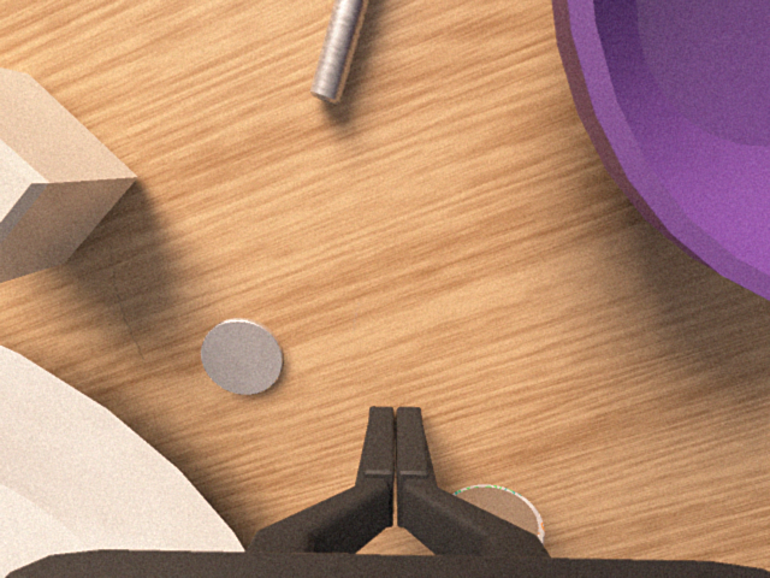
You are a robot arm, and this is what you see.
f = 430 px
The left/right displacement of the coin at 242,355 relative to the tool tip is 1.5 inches to the left.
